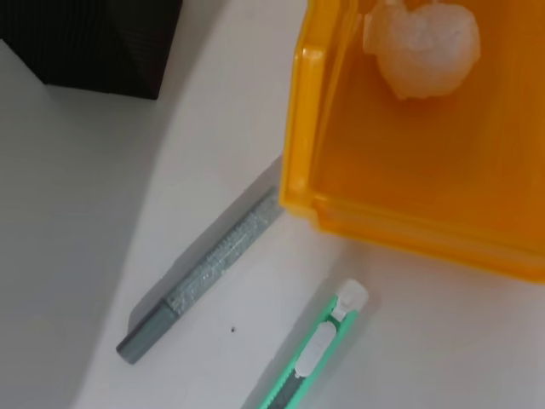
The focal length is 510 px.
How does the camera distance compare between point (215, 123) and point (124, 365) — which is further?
point (215, 123)

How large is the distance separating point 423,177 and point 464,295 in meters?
0.065

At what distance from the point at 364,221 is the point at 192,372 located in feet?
0.379

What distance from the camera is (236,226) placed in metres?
0.269

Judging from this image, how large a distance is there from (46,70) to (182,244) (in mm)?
125

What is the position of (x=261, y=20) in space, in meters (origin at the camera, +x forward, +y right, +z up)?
(0.316, -0.011, 0.113)

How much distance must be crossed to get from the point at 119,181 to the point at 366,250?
0.141 metres

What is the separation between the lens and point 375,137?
28.7 centimetres

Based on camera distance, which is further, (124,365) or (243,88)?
(243,88)

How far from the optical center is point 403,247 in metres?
0.238

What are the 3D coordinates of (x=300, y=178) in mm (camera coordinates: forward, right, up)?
(209, 9, 11)

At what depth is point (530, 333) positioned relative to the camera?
0.256 m

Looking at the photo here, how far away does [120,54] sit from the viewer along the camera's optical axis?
259 mm

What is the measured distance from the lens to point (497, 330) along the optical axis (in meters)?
0.257

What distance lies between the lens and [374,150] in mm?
285

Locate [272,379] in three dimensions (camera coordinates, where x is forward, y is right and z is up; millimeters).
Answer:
(255, -3, -86)

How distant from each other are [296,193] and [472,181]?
0.115 m

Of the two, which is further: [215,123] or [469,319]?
[215,123]

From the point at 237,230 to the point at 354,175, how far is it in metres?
0.071

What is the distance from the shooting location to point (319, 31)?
0.177 m

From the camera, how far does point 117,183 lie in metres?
0.290
